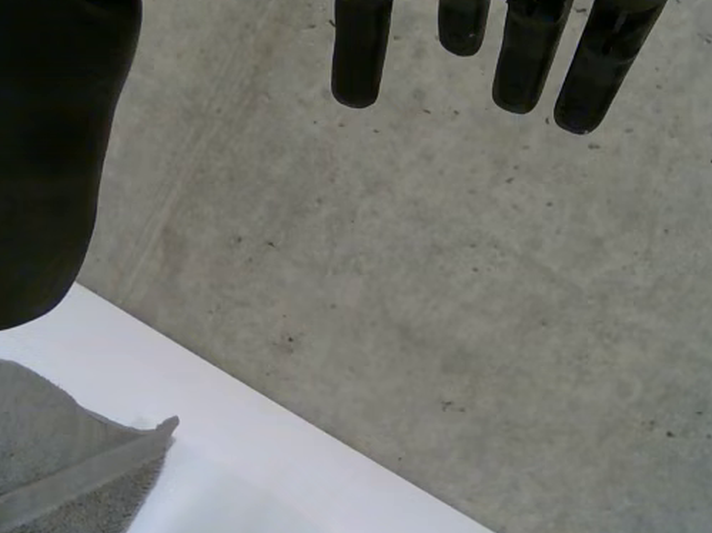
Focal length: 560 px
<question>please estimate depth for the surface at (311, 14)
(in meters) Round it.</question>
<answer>0.63 m.</answer>
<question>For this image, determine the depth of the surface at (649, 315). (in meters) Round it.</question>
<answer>0.63 m.</answer>
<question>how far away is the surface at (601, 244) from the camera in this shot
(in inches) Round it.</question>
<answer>25 in.</answer>
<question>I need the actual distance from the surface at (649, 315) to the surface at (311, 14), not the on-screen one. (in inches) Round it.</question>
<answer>20 in.</answer>
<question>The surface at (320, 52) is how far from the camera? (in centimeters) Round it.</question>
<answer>63 cm.</answer>
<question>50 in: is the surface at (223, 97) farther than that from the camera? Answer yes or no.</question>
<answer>No.</answer>
